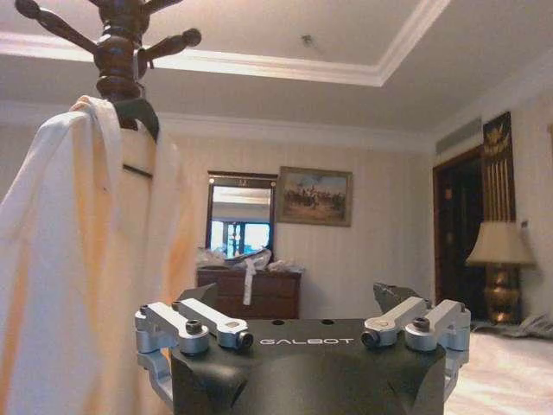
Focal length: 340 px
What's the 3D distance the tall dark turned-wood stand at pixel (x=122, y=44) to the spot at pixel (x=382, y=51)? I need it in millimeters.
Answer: roughly 2534 mm
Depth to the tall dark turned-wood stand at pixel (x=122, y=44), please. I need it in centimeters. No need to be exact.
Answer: roughly 61 cm
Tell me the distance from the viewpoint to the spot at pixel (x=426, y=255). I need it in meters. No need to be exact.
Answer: roughly 3.83 m
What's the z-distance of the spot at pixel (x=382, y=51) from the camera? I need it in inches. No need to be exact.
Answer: roughly 105 in
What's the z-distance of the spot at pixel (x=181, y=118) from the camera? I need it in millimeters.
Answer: roughly 3756 mm
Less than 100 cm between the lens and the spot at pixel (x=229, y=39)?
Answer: no
